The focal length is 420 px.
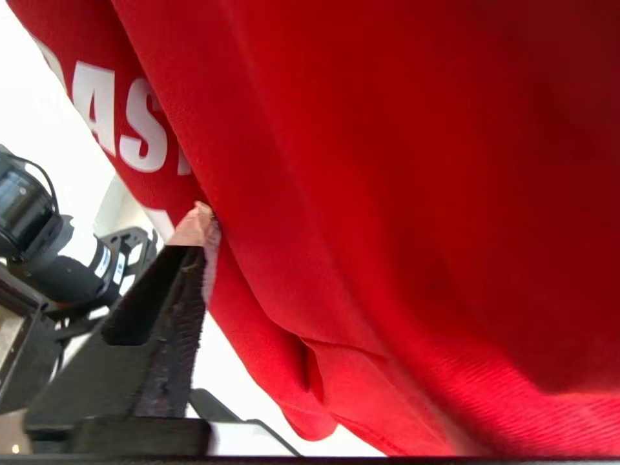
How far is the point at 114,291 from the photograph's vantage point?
48.8 centimetres

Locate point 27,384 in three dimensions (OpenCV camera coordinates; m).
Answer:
(-0.302, 0.163, 0.453)

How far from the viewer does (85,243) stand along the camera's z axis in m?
0.47

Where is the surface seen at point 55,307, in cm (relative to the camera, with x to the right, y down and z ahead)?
(-29.5, 8.7, 49.2)

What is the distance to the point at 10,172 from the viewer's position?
410 mm

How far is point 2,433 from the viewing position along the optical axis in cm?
40.1

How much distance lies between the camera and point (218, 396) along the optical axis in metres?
0.68

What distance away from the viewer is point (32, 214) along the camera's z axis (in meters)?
0.43

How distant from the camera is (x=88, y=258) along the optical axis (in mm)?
474

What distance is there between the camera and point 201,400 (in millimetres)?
647

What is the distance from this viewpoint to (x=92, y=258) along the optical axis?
0.48 metres
